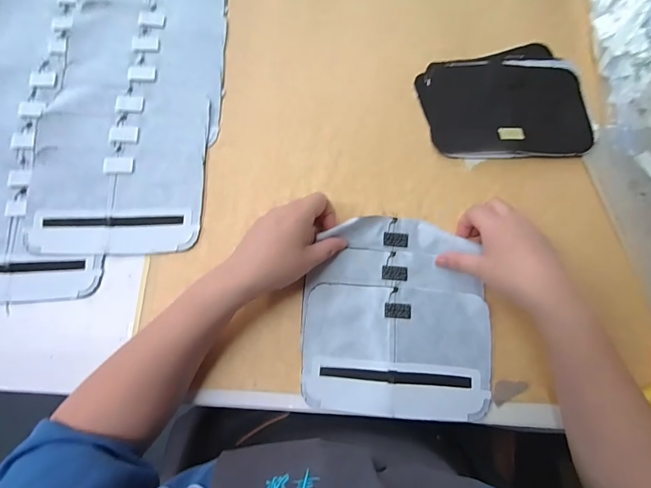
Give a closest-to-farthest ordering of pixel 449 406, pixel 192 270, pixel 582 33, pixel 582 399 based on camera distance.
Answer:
pixel 582 399 < pixel 449 406 < pixel 192 270 < pixel 582 33

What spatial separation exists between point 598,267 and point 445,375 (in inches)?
8.45

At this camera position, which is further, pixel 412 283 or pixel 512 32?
pixel 512 32

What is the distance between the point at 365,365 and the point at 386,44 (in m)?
0.411

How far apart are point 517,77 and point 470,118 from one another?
0.292 feet

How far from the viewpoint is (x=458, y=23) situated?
1.681ft

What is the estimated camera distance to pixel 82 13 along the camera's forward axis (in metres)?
0.519

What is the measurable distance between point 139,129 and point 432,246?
38.2 centimetres

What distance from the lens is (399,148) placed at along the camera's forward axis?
462 mm

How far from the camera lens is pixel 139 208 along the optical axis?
43.9cm

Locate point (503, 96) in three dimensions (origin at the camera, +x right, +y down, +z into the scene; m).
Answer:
(0.227, -0.187, 0.470)

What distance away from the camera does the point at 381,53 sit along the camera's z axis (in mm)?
498

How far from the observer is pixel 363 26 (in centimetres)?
51.2

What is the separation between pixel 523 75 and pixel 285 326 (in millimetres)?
434

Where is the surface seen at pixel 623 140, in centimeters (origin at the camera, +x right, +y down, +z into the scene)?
(35.6, -12.3, 43.7)

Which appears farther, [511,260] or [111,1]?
[111,1]

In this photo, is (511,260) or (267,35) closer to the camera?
(511,260)

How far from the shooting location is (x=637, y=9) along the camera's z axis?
453mm

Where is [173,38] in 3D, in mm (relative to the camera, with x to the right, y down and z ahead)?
(-203, -275, 511)

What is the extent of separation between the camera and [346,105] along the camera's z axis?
48.0 centimetres

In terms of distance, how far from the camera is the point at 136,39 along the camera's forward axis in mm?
504

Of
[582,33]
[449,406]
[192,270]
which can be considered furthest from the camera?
[582,33]

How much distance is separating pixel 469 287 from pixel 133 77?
1.594ft
